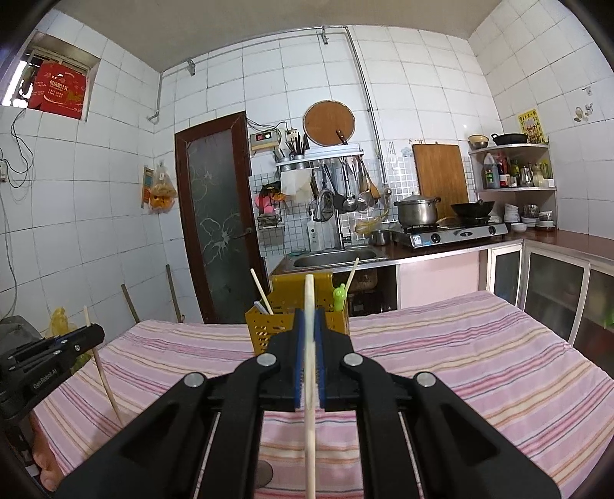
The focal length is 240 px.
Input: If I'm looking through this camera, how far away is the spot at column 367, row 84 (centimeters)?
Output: 143.9 cm
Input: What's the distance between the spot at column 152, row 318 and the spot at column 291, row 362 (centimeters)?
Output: 187.1 cm
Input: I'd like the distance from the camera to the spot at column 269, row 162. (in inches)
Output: 62.2 in
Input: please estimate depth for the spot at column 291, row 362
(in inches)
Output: 3.2 in
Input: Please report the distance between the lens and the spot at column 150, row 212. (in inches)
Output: 62.8 in
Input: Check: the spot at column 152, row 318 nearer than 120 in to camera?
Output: yes
